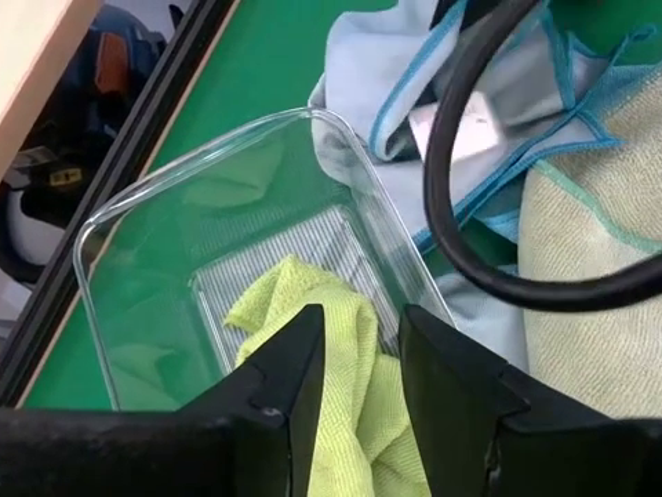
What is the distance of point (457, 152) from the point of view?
265 millimetres

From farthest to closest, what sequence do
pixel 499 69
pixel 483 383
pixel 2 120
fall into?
pixel 2 120, pixel 499 69, pixel 483 383

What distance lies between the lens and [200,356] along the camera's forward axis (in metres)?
0.31

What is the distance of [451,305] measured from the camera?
0.844ft

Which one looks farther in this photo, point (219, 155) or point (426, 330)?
point (219, 155)

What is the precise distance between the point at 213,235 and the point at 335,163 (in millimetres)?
103

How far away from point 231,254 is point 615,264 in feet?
0.77

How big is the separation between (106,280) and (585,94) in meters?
0.30

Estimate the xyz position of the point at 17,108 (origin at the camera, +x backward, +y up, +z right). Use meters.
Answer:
(-0.366, 0.119, -0.266)

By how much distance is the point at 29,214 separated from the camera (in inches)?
29.60

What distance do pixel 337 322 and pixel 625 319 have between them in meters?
0.14

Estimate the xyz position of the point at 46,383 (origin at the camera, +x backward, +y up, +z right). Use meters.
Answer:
(-0.325, -0.102, -0.215)

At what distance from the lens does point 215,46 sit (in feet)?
1.20

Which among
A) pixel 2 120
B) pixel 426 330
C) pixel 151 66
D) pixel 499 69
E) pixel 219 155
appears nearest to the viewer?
pixel 426 330

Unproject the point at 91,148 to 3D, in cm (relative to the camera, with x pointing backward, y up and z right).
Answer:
(-81.7, 18.8, -45.0)

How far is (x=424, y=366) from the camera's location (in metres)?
0.09

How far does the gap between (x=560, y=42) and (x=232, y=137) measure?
0.708ft

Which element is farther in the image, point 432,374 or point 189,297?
point 189,297

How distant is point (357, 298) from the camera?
0.23m

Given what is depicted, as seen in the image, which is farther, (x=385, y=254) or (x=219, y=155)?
(x=385, y=254)

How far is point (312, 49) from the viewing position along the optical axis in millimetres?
348

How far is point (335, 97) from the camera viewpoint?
0.30 metres

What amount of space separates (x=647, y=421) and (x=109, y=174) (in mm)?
375
